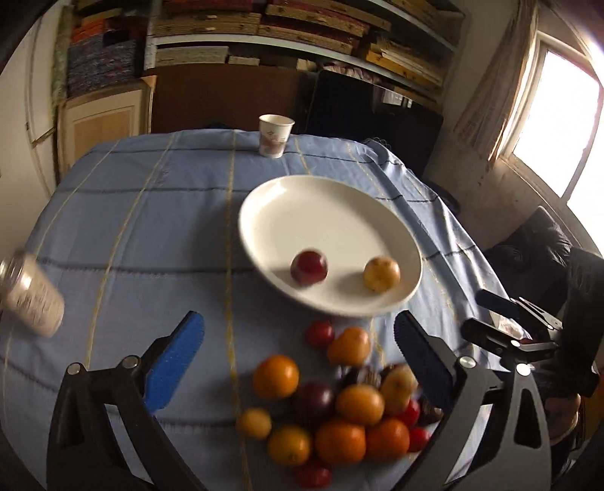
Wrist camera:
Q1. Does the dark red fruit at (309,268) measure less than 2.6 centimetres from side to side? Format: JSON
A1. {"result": false}

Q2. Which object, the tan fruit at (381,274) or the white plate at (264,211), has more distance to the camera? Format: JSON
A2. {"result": "white plate"}

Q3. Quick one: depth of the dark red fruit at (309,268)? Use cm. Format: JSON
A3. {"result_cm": 23.7}

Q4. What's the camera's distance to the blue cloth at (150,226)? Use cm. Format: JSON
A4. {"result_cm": 27.1}

